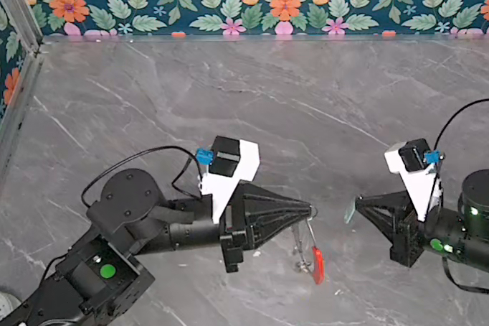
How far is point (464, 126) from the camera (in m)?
1.085
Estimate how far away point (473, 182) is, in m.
0.575
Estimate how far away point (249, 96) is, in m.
1.129
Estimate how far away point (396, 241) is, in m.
0.664
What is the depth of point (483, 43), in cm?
124.7
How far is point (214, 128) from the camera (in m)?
1.074
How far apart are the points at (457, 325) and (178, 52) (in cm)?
77.7
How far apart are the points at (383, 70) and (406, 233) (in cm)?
60.3
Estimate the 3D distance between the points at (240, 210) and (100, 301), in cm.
16.5
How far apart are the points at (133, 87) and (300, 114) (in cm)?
36.7
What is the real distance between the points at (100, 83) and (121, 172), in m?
0.660
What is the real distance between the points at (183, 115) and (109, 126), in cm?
15.3
